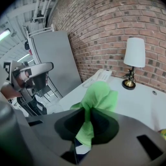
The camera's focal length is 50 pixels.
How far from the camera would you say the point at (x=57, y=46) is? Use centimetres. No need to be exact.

It's roughly 57 cm from the lens.

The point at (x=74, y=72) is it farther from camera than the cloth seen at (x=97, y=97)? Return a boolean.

True

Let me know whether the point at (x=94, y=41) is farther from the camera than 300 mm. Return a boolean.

True

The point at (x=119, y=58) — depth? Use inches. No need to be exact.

Close to 14 in.

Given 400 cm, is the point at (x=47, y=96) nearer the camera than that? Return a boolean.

True

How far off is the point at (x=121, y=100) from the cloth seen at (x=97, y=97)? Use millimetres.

About 295 mm.

